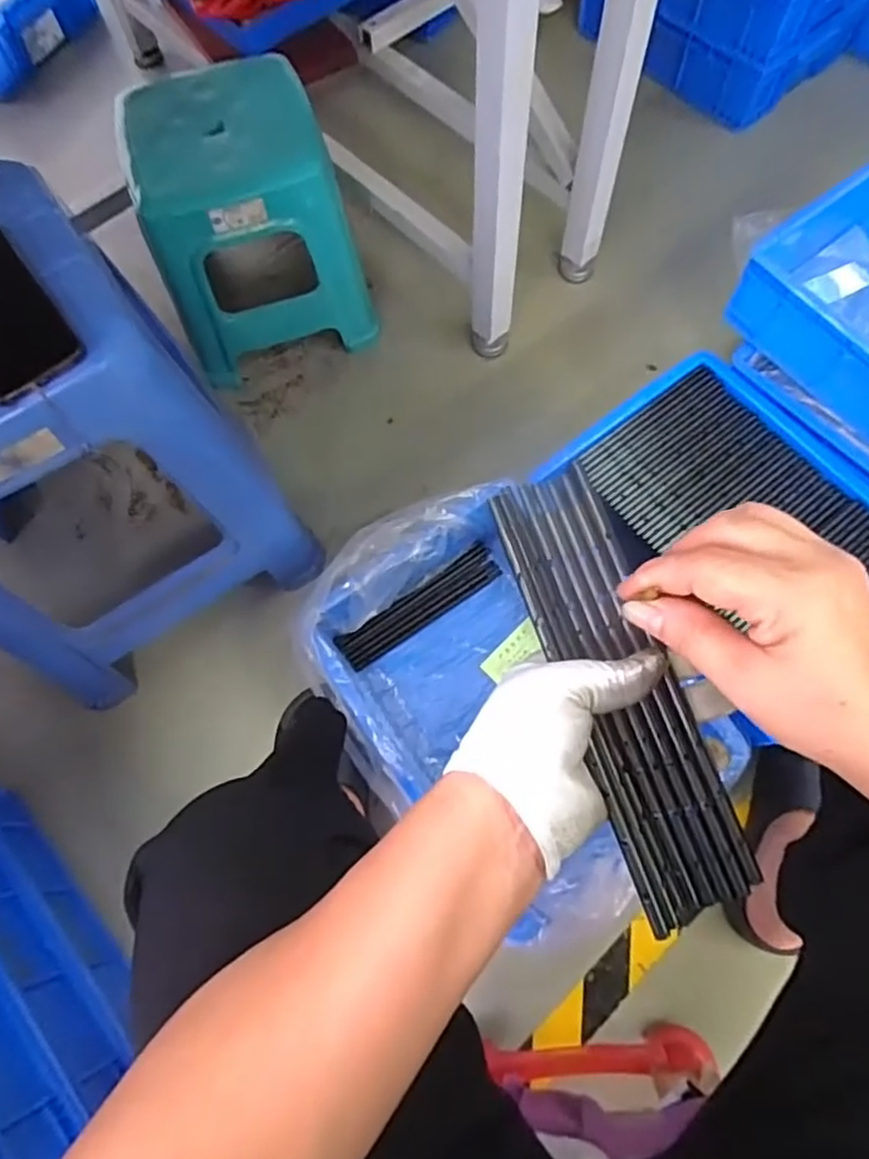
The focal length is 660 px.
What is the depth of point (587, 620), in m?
0.33
